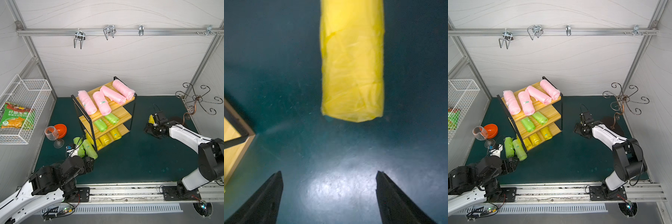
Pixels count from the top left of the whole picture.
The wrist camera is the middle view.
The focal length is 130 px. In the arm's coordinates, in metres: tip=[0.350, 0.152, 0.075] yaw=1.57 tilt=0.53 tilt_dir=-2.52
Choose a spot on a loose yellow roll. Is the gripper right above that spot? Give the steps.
Loose yellow roll: pixel (352, 64)
Spot straight below the gripper: (342, 152)
Error right in the image ≈ 0.017 m
Error up in the image ≈ 0.085 m
Image right, in the arm's axes = (cos(yaw), sin(yaw)) = (cos(1.57), sin(1.57)) = (0.001, 1.000)
Image up, in the arm's axes = (-sin(yaw), cos(yaw)) = (-1.000, 0.001)
Move = error right × image right + error up × image up = 0.017 × (0.001, 1.000) + 0.085 × (-1.000, 0.001) = (-0.085, 0.017) m
New position = tip + move = (0.350, 0.152) + (-0.085, 0.017) = (0.265, 0.169) m
Distance to move = √((-0.085)² + 0.017²) = 0.087 m
Lined up (within 0.02 m)? 0.087 ≥ 0.02, so no
